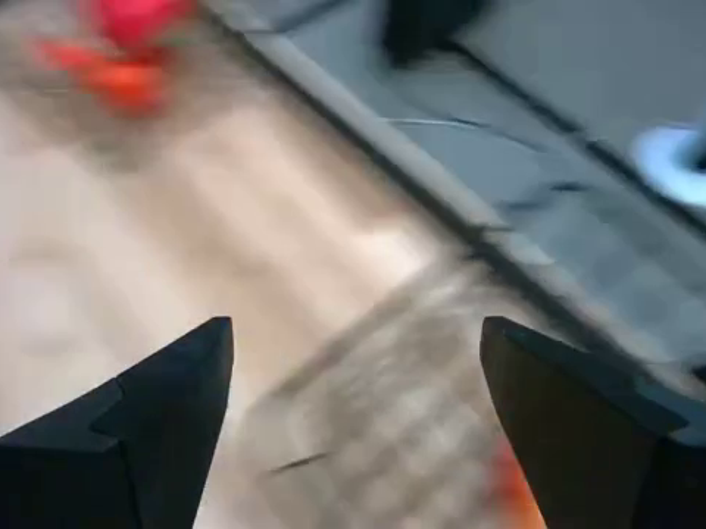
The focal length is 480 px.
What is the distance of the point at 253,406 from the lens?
1.044ft

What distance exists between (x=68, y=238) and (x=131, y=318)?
8.9 centimetres

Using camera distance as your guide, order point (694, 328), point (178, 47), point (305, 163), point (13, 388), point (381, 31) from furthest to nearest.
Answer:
1. point (381, 31)
2. point (694, 328)
3. point (178, 47)
4. point (305, 163)
5. point (13, 388)

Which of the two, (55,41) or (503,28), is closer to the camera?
(55,41)

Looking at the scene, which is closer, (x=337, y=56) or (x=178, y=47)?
(x=178, y=47)

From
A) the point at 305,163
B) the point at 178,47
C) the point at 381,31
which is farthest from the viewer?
the point at 381,31

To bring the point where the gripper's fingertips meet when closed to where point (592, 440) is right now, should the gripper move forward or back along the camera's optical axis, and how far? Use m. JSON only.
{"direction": "back", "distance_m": 0.037}

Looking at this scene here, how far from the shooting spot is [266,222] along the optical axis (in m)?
0.381

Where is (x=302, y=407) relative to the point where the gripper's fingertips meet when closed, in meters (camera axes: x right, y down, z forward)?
(-0.038, 0.079, 0.211)

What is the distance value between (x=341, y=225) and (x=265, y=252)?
2.56 inches

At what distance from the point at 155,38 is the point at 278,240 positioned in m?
0.213

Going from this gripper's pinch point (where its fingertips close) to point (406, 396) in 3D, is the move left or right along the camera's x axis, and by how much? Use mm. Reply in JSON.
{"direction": "right", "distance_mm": 32}

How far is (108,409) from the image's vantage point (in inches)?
2.47

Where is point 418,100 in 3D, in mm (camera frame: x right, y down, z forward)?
(214, -544, 1594)

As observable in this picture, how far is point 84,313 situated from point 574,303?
1.165 feet

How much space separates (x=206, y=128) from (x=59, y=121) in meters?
0.133

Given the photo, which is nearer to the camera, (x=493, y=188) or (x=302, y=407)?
(x=302, y=407)

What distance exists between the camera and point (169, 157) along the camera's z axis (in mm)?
401

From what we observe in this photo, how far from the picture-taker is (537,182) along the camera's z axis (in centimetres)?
148.5

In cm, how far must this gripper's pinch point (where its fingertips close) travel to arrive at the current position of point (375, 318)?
24.5

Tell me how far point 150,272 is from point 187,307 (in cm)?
4.2

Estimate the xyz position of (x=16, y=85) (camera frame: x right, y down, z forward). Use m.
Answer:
(-0.316, -0.168, 0.424)

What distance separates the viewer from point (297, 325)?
0.346 meters

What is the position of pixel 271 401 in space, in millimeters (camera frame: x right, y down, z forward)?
(-56, 93, 321)

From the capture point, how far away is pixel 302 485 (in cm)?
30.0

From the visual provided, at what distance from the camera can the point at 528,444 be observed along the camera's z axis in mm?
90

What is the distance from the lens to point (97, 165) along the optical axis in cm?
39.2
